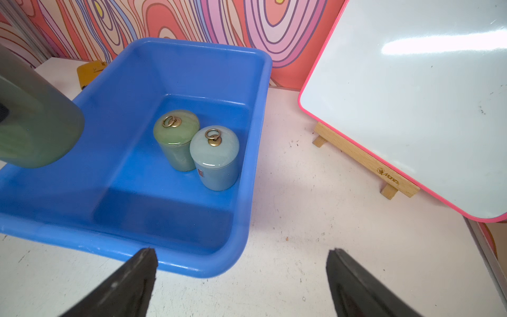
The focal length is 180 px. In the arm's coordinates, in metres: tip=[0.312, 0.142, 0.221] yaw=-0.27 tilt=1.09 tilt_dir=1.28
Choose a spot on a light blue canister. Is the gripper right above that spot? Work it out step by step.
Light blue canister: at (214, 153)
Spot straight below the gripper: (242, 283)
Error right in the picture ≈ -0.048 m
Error up in the picture ≈ 0.153 m
Picture right, in the arm's axes = (cos(yaw), sin(yaw)) = (cos(-0.27), sin(-0.27)) = (0.964, -0.267)
Picture up, in the arm's axes = (-sin(yaw), cos(yaw)) = (0.267, 0.964)
Move = error right · picture right + error up · picture up = -0.048 · (0.964, -0.267) + 0.153 · (0.267, 0.964) = (-0.005, 0.160) m
New position = tip + move = (0.312, 0.142) + (-0.005, 0.160) = (0.307, 0.302) m
Length of the move = √((-0.005)² + 0.160²) = 0.160 m
Lined up (within 0.02 m)? 0.160 ≥ 0.02, so no
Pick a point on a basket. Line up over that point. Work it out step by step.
Basket: at (258, 110)
Spot straight below the gripper: (242, 283)
Error right in the picture ≈ 0.019 m
Error up in the picture ≈ 0.211 m
Picture right, in the arm's axes = (cos(yaw), sin(yaw)) = (cos(-0.27), sin(-0.27)) = (0.964, -0.267)
Picture up, in the arm's axes = (-sin(yaw), cos(yaw)) = (0.267, 0.964)
Move = error right · picture right + error up · picture up = 0.019 · (0.964, -0.267) + 0.211 · (0.267, 0.964) = (0.075, 0.198) m
New position = tip + move = (0.312, 0.142) + (0.075, 0.198) = (0.387, 0.340) m
Length of the move = √(0.075² + 0.198²) = 0.212 m
Lined up to begin with (within 0.02 m)? 0.212 ≥ 0.02, so no
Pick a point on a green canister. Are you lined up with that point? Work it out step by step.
Green canister: at (175, 131)
Spot straight below the gripper: (242, 283)
Error right in the picture ≈ -0.115 m
Error up in the picture ≈ 0.191 m
Picture right, in the arm's axes = (cos(yaw), sin(yaw)) = (cos(-0.27), sin(-0.27)) = (0.964, -0.267)
Picture up, in the arm's axes = (-sin(yaw), cos(yaw)) = (0.267, 0.964)
Move = error right · picture right + error up · picture up = -0.115 · (0.964, -0.267) + 0.191 · (0.267, 0.964) = (-0.060, 0.215) m
New position = tip + move = (0.312, 0.142) + (-0.060, 0.215) = (0.252, 0.357) m
Length of the move = √((-0.060)² + 0.215²) = 0.223 m
Lined up (within 0.02 m)? 0.223 ≥ 0.02, so no
